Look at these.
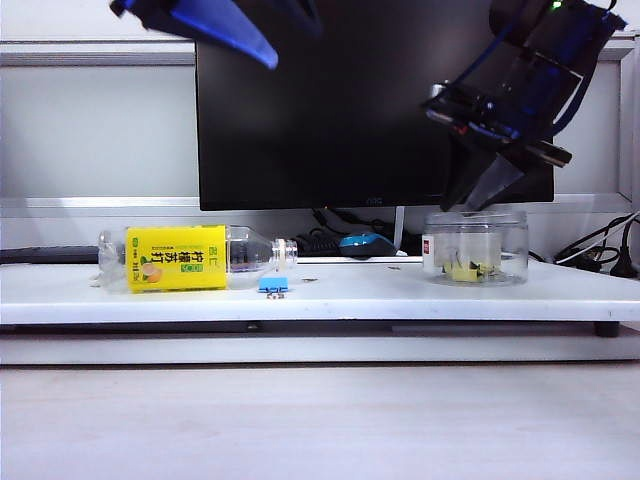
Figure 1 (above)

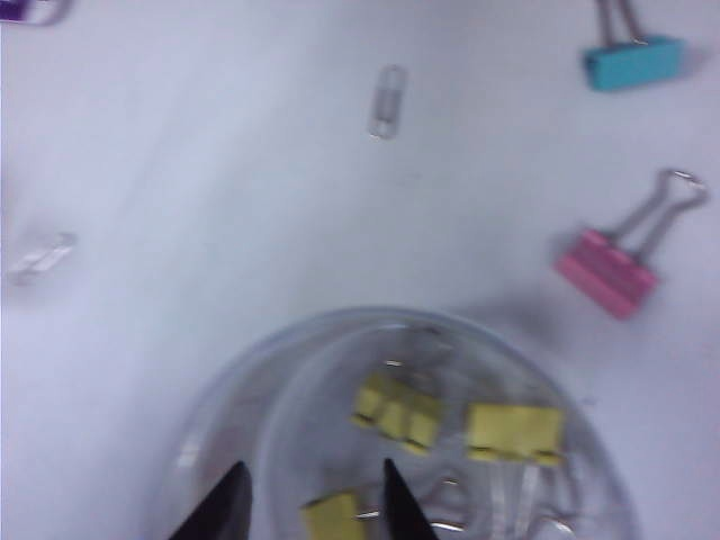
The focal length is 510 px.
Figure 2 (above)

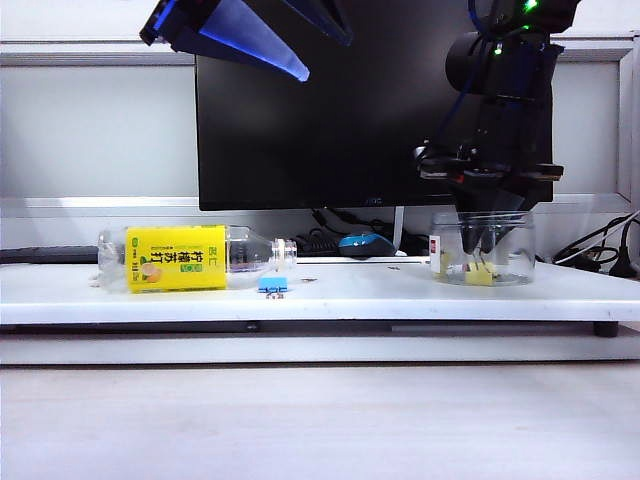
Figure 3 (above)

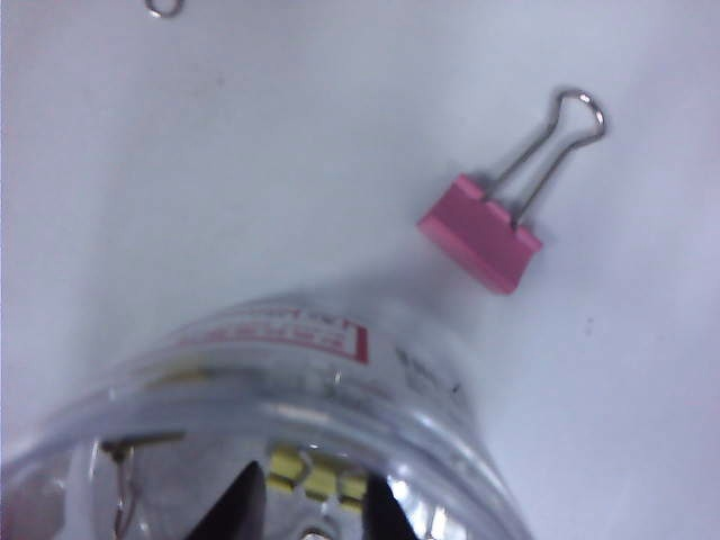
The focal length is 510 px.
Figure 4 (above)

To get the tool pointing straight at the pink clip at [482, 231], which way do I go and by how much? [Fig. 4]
right by 34 millimeters, then up by 28 millimeters

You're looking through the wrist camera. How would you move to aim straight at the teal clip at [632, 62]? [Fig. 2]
right by 89 millimeters, then up by 53 millimeters

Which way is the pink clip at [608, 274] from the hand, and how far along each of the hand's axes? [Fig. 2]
right by 80 millimeters, then up by 0 millimeters, then forward by 70 millimeters

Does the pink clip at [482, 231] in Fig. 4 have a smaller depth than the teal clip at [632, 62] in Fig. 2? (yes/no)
yes

